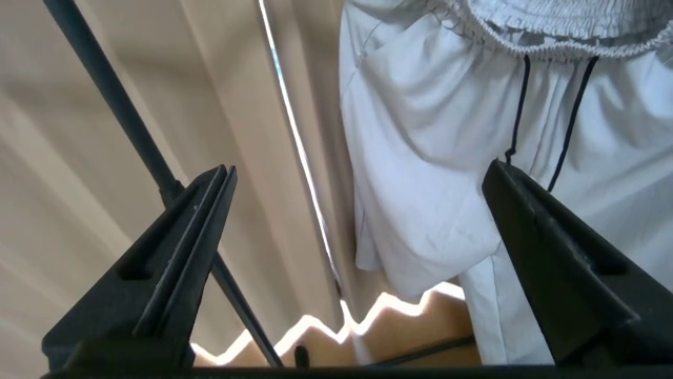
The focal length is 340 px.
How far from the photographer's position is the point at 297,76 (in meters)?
0.546

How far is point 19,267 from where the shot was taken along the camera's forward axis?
2.291 feet

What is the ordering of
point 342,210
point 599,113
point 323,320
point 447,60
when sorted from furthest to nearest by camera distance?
point 323,320 → point 342,210 → point 447,60 → point 599,113

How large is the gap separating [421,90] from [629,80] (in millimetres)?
214

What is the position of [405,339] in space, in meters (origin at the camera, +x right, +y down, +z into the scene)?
(0.225, 0.464, 1.058)

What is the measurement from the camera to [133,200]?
64.5 cm

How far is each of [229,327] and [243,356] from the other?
0.122m

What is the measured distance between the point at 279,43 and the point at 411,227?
362 millimetres

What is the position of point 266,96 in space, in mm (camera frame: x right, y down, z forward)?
(-111, -156, 571)

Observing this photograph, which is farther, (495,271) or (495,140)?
(495,271)

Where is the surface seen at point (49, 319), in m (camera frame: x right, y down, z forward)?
(-0.697, 0.320, 0.838)

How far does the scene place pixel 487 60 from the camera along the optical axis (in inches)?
14.37

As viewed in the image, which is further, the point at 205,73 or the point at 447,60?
the point at 205,73

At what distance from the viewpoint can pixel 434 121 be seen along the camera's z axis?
464 millimetres

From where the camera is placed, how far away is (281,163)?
0.670 m

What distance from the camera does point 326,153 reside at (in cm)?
65.4

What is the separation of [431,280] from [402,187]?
0.575 feet

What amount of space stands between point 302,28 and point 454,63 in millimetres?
235

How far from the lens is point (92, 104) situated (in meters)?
0.523

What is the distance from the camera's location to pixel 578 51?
0.932ft

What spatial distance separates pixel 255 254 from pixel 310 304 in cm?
31.8

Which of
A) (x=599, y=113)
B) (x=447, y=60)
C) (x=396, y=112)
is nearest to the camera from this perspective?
(x=599, y=113)

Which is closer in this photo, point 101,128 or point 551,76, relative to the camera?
point 551,76
